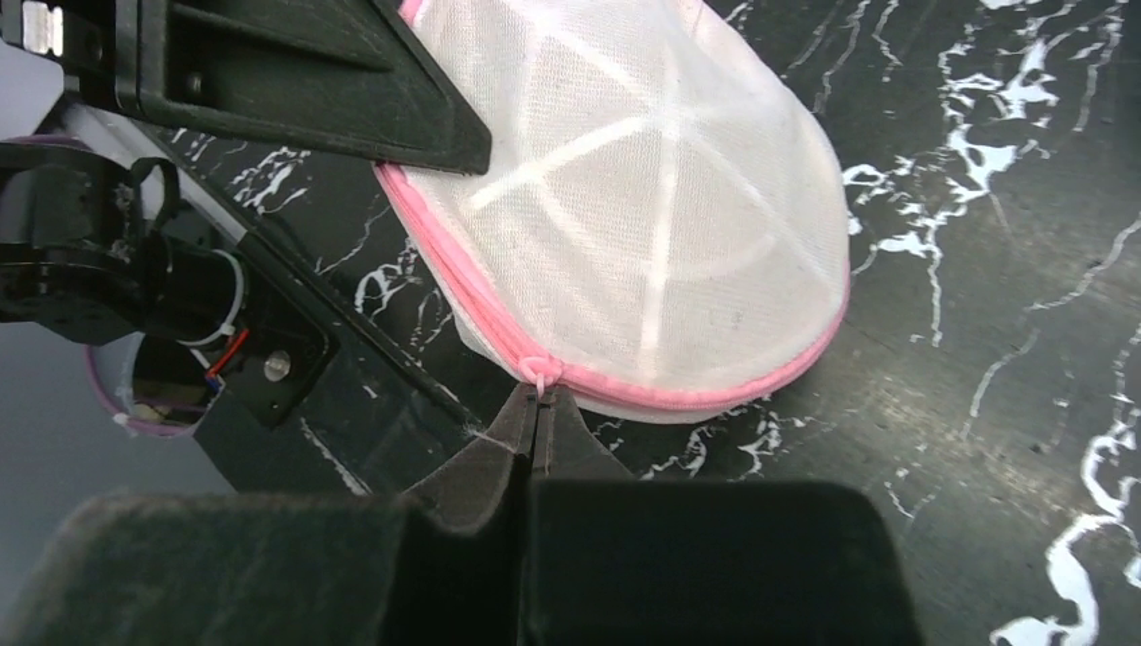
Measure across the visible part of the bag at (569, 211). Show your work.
True size ≈ 14.3 cm
Edge pixels: (396, 211), (847, 211)
Size in pixels = 847 − 396 = 451 px
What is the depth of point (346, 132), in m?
0.153
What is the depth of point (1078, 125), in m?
0.248
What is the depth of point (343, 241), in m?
0.372
